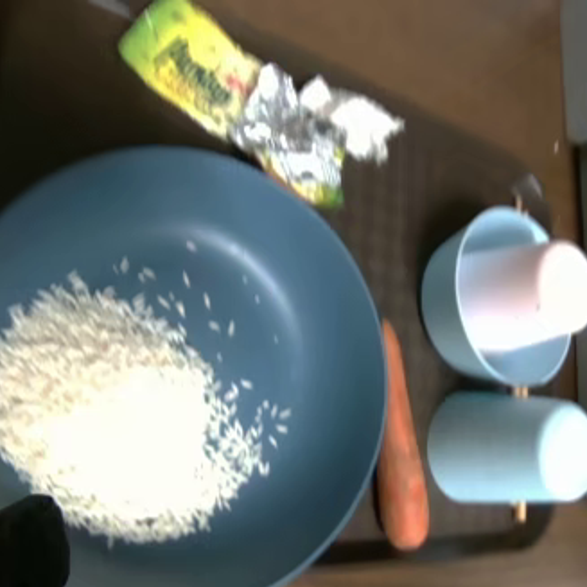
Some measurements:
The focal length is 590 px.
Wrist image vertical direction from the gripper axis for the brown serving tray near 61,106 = up
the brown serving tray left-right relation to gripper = left
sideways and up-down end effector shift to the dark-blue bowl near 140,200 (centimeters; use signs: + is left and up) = (+9.1, +0.4)
